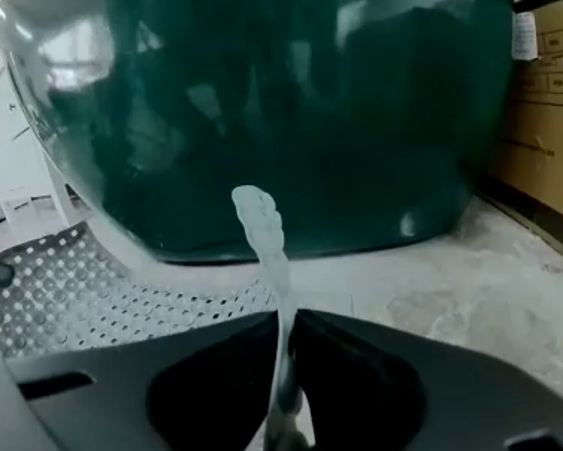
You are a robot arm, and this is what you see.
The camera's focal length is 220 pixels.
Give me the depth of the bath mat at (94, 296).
Approx. 14.7 in

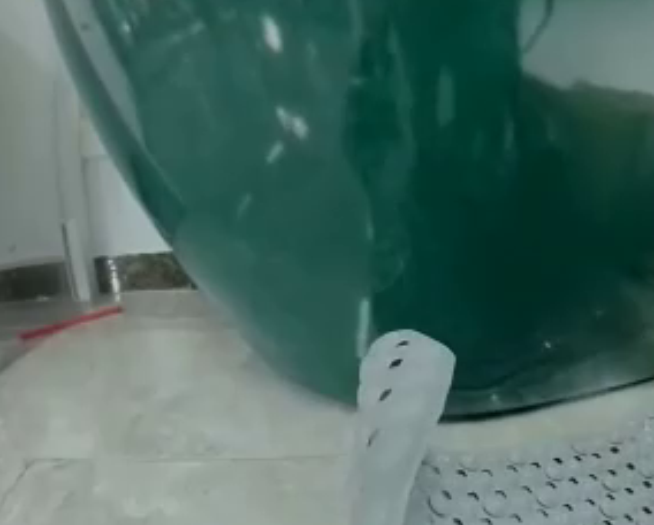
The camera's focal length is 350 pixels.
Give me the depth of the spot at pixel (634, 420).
Approx. 12.9 in

